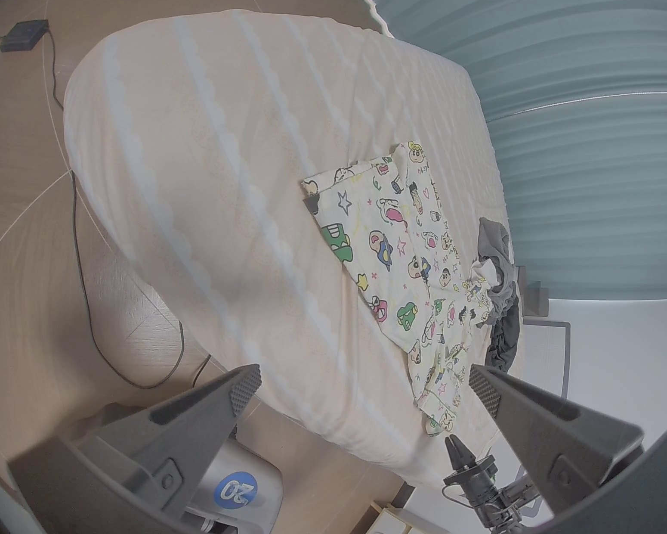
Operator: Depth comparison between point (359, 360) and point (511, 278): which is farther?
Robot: point (511, 278)
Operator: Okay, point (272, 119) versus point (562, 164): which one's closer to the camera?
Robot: Point (272, 119) is nearer.
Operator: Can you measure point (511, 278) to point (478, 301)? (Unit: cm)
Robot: I'd say 16.0 cm.
